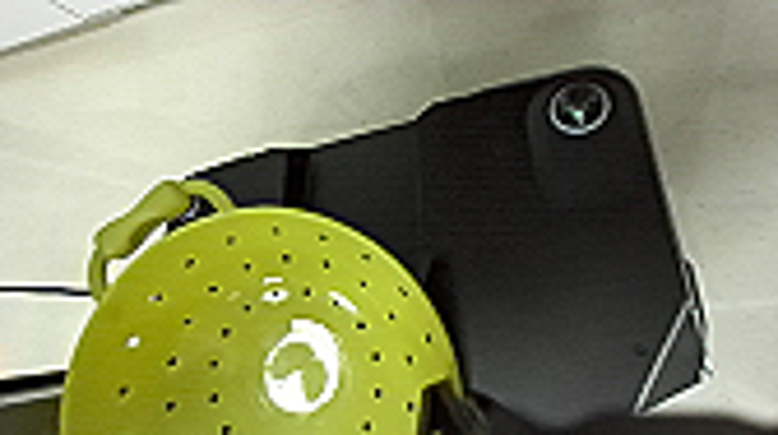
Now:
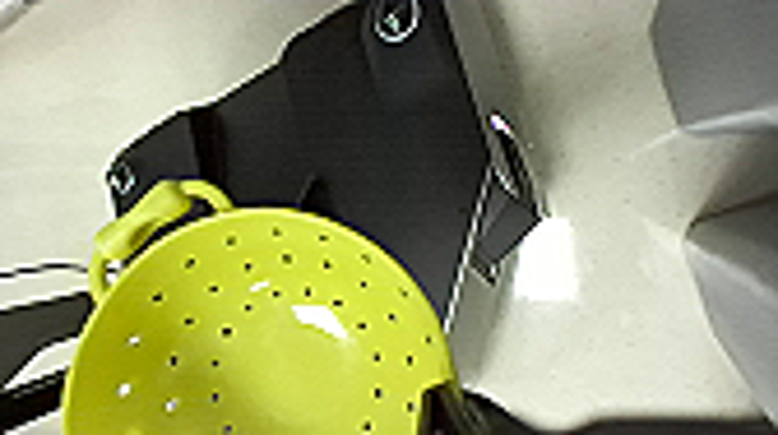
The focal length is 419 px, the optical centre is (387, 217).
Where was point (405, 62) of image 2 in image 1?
[580, 158]
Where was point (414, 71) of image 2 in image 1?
[590, 170]
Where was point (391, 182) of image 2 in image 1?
[536, 292]
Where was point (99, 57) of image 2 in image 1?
[179, 77]
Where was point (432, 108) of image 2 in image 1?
[609, 217]
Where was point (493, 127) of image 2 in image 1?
[682, 257]
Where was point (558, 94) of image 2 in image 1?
[687, 230]
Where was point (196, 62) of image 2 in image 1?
[280, 104]
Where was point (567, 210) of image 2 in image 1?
hidden
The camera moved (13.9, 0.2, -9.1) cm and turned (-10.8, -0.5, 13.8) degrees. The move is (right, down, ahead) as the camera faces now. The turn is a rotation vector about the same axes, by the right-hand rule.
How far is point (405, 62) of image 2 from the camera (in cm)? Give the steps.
Same point in image 1: (580, 158)
Lens distortion: small
Corrected for the turn = (580, 158) rotated by (10.8, 0.5, -13.8) degrees = (565, 26)
Shift in x = 565 - 405 = 160 px
Pixels from centre = 565 - 387 = 178 px
Depth = (focal length · move right - pixels from centre · move ahead) / shift = (419 · 13.9 - 178 · (-9.1)) / 160 = (5824.1 - (-1619.8)) / 160 = 7443.9 / 160 = 46.5 cm
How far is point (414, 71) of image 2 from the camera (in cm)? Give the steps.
Same point in image 1: (590, 170)
Lens distortion: small
Corrected for the turn = (590, 170) rotated by (10.8, 0.5, -13.8) degrees = (577, 36)
Shift in x = 577 - 414 = 163 px
Pixels from centre = 577 - 387 = 190 px
Depth = (focal length · move right - pixels from centre · move ahead) / shift = (419 · 13.9 - 190 · (-9.1)) / 163 = (5824.1 - (-1729)) / 163 = 7553.1 / 163 = 46.3 cm
